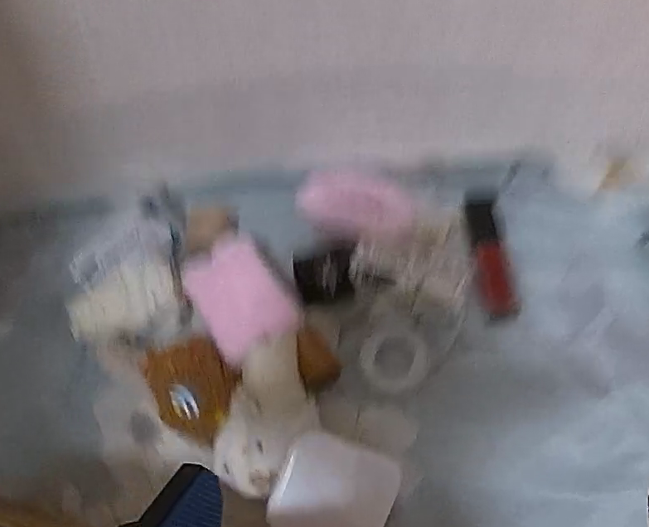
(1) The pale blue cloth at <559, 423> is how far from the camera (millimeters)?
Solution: The pale blue cloth at <559, 423> sits about 252 mm away.
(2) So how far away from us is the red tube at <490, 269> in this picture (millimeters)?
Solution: The camera is 298 mm from the red tube at <490, 269>.
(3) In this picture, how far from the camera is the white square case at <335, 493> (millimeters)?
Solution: About 254 mm.
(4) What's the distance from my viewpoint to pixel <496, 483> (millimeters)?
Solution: It's 256 mm away.
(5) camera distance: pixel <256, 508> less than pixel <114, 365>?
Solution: yes
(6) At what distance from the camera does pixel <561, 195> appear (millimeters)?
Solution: That's 300 mm.
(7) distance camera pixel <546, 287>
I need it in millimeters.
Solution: Around 284 mm.
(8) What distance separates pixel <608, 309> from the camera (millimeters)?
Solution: About 261 mm.
